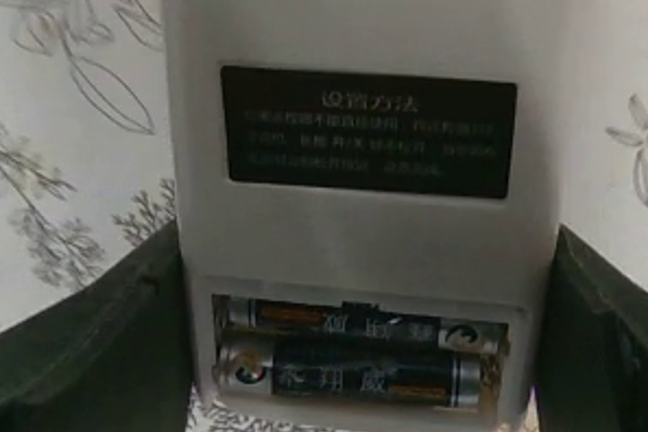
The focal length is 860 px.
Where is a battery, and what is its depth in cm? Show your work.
Position in the image: (284, 367)
Edge pixels: (218, 361), (482, 380)
Apparent size = √((482 − 218)² + (380 − 361)²) = 265 px
Physical size ≈ 3.9 cm
Depth = focal length × physical size ÷ apparent size = 860 × 3.9 ÷ 265 = 12.7 cm
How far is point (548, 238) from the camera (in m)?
0.117
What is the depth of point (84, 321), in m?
0.096
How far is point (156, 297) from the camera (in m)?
0.107
